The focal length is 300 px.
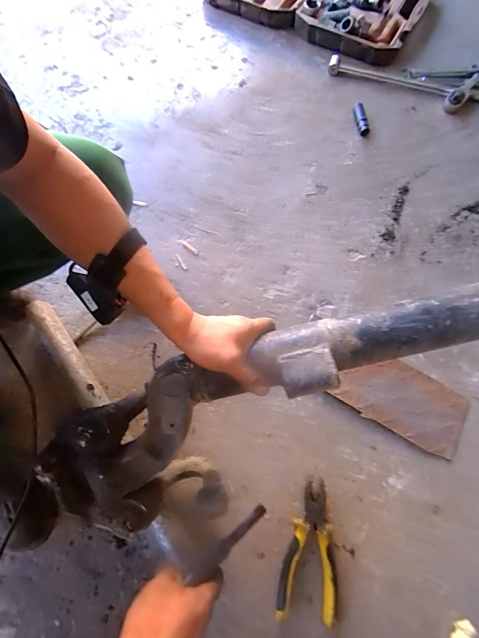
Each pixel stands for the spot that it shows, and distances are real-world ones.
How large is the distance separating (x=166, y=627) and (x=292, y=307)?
1.530 ft

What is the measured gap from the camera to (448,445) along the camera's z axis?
0.505m

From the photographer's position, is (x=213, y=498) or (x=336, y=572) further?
(x=336, y=572)

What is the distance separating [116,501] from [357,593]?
0.376m

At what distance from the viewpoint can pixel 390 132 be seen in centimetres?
72.5

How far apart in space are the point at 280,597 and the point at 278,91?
101.0 centimetres

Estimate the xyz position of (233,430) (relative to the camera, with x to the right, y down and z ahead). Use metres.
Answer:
(-0.009, 0.192, 0.521)

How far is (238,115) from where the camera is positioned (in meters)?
0.727

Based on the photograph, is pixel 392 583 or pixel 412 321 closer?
pixel 412 321

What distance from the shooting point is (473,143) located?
717mm

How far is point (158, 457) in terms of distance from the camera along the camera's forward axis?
405mm

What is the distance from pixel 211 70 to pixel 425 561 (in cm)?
109.5

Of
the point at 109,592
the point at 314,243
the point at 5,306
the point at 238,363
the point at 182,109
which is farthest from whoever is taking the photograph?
the point at 182,109

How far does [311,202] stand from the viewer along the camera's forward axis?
0.668 metres

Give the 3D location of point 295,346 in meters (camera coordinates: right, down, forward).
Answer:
(0.068, 0.033, 0.369)

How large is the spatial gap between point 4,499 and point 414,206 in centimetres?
89.8

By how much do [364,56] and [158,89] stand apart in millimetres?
544

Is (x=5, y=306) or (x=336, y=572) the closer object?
(x=336, y=572)

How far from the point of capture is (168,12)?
817mm

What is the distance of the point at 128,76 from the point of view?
2.455 feet

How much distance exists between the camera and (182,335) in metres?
0.352

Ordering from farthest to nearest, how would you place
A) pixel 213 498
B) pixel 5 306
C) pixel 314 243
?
pixel 314 243 > pixel 5 306 > pixel 213 498

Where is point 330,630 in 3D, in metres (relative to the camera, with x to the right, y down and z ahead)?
(0.129, 0.443, 0.432)
